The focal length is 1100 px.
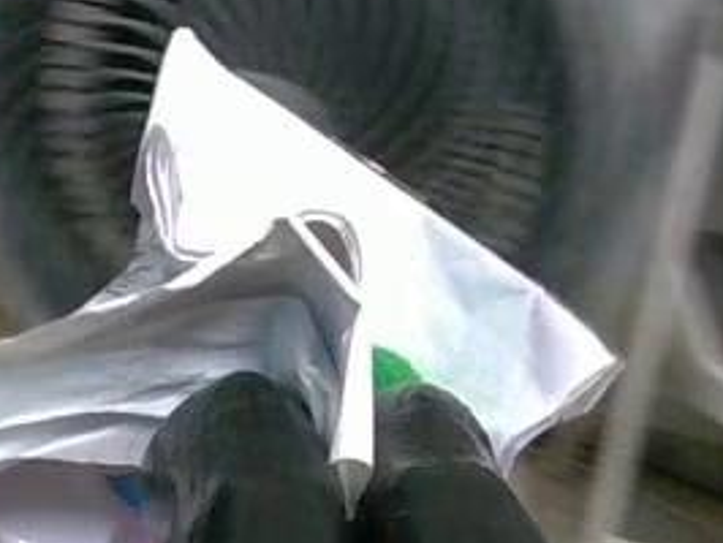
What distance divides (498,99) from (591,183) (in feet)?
0.137

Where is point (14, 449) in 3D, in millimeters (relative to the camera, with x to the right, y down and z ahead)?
(-37, 19, 114)

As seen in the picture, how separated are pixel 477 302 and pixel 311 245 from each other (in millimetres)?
33

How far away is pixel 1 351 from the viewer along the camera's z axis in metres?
0.118

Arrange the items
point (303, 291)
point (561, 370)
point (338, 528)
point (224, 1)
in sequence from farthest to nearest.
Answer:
point (224, 1) > point (561, 370) > point (303, 291) > point (338, 528)

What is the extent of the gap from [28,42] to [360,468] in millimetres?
366

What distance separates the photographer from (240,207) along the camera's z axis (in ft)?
0.409

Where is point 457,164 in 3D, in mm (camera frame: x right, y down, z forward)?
(33, -36, 396)

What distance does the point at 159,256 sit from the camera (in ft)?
0.385

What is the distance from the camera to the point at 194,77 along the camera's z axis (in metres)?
0.141

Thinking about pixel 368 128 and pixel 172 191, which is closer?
pixel 172 191

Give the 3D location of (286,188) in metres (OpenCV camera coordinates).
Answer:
(-0.009, -0.009, 0.130)

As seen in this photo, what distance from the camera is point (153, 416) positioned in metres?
0.113

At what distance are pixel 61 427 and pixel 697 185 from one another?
999 millimetres

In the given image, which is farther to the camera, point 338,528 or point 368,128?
point 368,128

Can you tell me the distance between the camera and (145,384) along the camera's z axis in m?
0.114

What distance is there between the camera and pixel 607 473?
3.303ft

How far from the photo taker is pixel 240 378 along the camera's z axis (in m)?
0.090

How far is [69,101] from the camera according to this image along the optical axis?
41.9 centimetres

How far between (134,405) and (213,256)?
18 millimetres

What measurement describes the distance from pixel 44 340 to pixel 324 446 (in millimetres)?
47

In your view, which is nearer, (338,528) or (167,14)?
(338,528)

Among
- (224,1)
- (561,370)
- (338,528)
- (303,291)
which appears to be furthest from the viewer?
(224,1)
